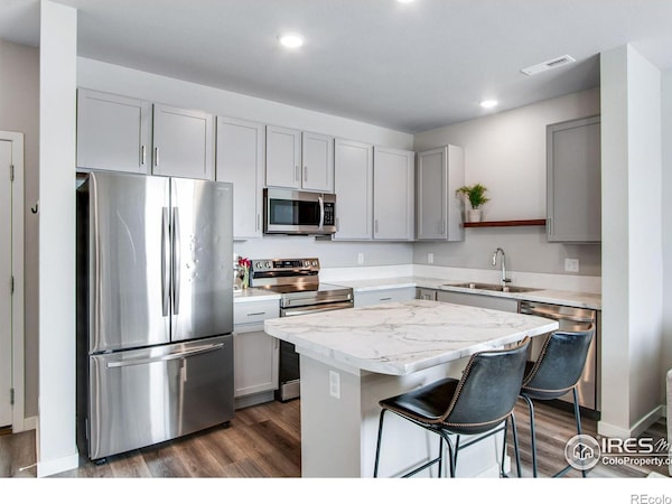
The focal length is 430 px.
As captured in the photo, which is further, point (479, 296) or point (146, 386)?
point (479, 296)

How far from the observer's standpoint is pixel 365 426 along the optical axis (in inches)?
69.5

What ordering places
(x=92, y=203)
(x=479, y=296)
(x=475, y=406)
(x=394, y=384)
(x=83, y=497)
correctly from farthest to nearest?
1. (x=479, y=296)
2. (x=92, y=203)
3. (x=394, y=384)
4. (x=475, y=406)
5. (x=83, y=497)

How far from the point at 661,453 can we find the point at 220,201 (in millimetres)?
3194

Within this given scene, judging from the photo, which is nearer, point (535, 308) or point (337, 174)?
point (535, 308)

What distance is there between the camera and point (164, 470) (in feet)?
7.94

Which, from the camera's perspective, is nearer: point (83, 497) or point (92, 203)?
point (83, 497)

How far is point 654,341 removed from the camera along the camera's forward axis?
3044mm

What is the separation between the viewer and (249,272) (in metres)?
3.77

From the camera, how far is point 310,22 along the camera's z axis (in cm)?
254

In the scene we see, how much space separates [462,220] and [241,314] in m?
2.56

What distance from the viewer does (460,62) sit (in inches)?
120

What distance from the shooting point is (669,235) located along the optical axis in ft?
10.2

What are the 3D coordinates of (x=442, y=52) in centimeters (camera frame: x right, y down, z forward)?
(73, -136, 289)

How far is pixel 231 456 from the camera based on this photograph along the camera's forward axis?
8.41 ft

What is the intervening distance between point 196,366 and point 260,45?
7.05ft

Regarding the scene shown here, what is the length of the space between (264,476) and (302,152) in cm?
261

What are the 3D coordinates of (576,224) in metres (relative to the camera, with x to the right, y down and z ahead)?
(1.89, -0.22, 3.33)

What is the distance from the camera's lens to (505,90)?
3578 mm

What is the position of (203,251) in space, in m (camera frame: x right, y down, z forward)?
(-0.87, 0.00, 2.81)

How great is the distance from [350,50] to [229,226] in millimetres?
1449

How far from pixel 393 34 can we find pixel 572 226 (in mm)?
2027

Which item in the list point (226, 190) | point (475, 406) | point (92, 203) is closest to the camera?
point (475, 406)
